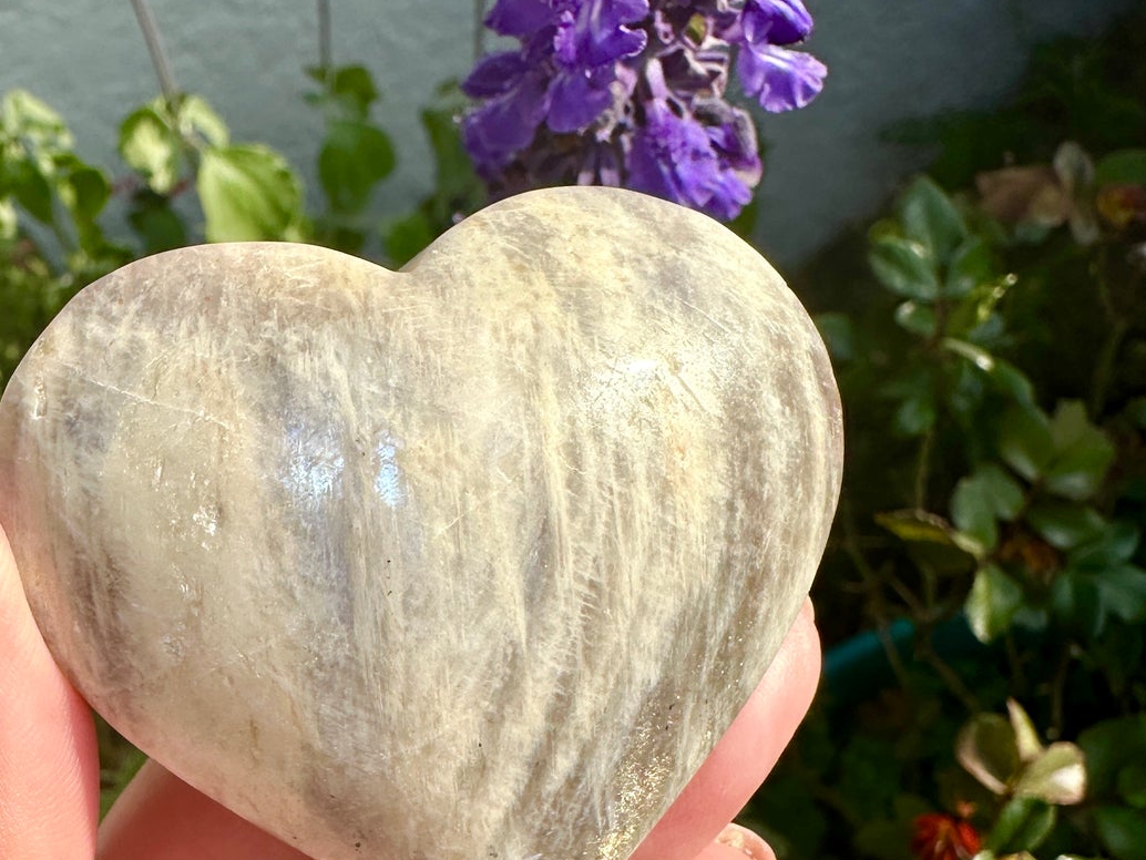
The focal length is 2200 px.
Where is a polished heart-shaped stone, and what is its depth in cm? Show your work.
Location: (428, 534)
Edges: (18, 553), (831, 514)
Apparent span = √((831 − 18)² + (553 − 514)²) = 814 px
Real span ≈ 6.0 cm
Distance from the camera = focal length × real span ÷ apparent span = 2200 × 6.0 ÷ 814 = 16.2 cm
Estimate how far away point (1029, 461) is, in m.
0.219
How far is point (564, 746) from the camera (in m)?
0.165
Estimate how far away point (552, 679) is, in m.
0.163
